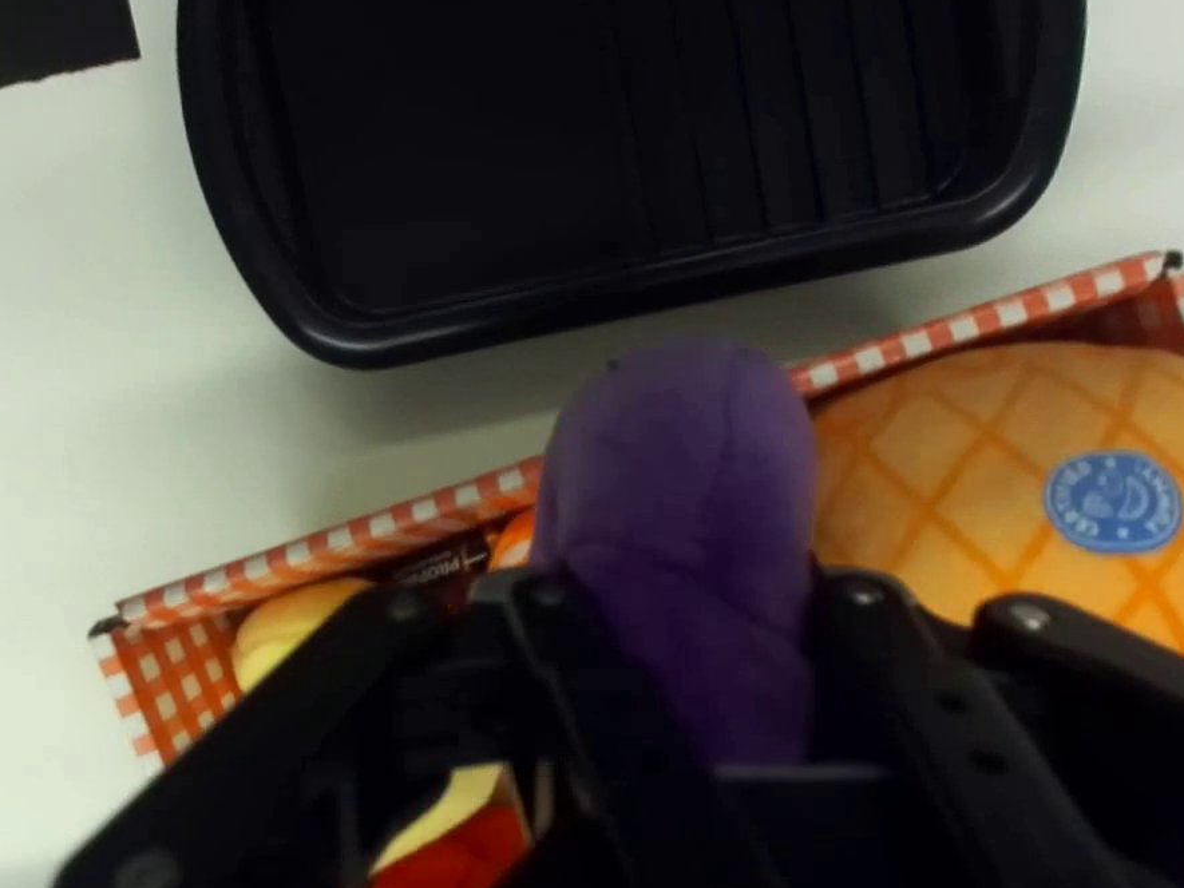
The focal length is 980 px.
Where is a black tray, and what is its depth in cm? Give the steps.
Position in the image: (550, 102)
Edge pixels: (191, 155), (1061, 155)
Span in the image = 1061 − 191 = 870 px
True span ≈ 25.0 cm
Depth = focal length × true span / span in the image = 980 × 25.0 / 870 = 28.2 cm
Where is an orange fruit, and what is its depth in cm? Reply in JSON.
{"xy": [1020, 488], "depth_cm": 19.2}
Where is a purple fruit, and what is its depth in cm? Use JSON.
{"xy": [684, 502], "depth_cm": 13.6}
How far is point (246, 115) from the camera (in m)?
0.301
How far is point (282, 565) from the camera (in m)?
0.225
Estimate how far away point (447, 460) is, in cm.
32.7
